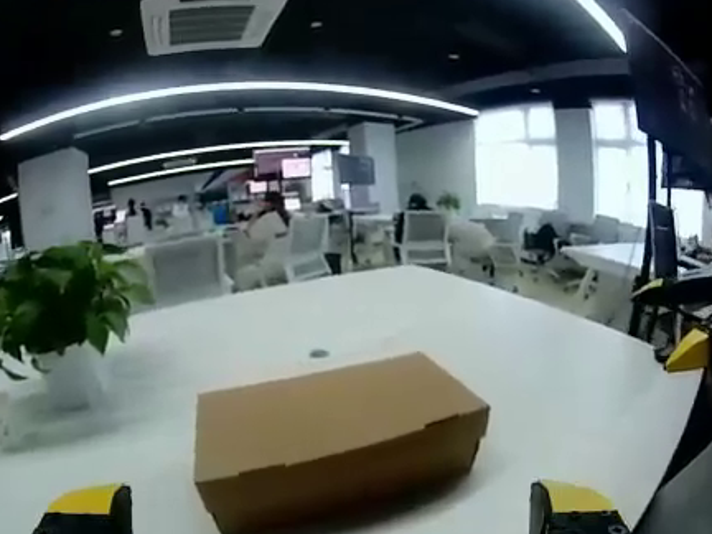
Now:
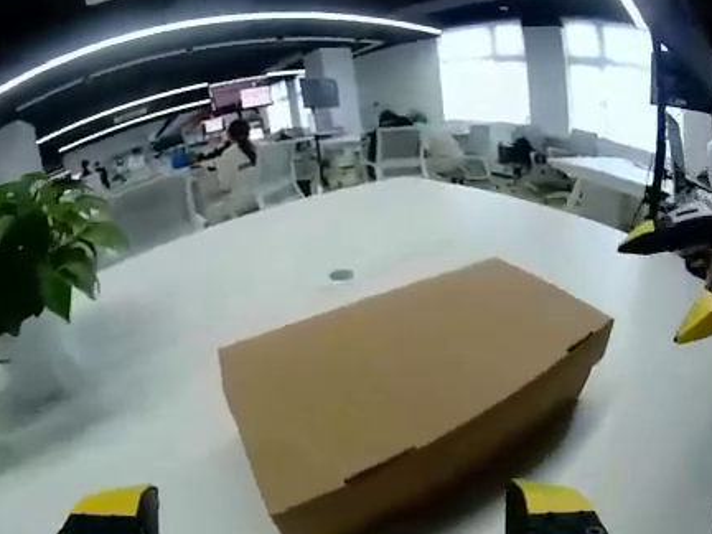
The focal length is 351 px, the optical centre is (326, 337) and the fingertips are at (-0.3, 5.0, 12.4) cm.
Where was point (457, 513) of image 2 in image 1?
[355, 524]
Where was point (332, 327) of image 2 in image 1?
[275, 391]
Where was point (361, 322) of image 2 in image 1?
[295, 390]
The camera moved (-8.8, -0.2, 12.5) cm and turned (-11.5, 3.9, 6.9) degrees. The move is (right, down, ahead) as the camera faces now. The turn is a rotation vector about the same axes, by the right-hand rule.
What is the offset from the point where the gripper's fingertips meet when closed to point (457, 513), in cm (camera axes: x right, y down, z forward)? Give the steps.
In image 1: (355, 524)
Lens distortion: too large to triangulate
Depth ≈ 22.1 cm
Right of the camera ≈ 9.6 cm
Down from the camera ≈ 13.0 cm
Offset = (right, down, depth) - fingertips = (9.6, 13.0, 22.1) - (-0.3, 5.0, 12.4) = (9.9, 8.0, 9.7) cm
If I closed now, would that point be between the fingertips? no
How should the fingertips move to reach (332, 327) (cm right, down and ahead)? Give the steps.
In image 1: (275, 391)
Lens distortion: small
Corrected for the turn = (275, 391) rotated by (11.5, -3.9, -6.9) degrees = (254, 328)
Parallax in x = 254 - 332 = -78 px
Pixels from centre = 254 - 326 = -72 px
Depth = (focal length · move right - pixels from centre · move ahead) / parallax = (351 · (-8.8) - (-72) · 12.5) / (-78) = (-3088.8 - (-900)) / (-78) = -2188.8 / (-78) = 28.1 cm
Right of the camera = (x - centre x) · depth / focal length = (332 - 326) · 28.1 / 351 = 0.5 cm
Down from the camera = (y - centre y) · depth / focal length = (327 - 337) · 28.1 / 351 = -0.8 cm
Offset = (right, down, depth) - fingertips = (0.5, -0.8, 28.1) - (-0.3, 5.0, 12.4) = (0.8, -5.8, 15.7) cm
If I closed now, would that point be between the fingertips? no
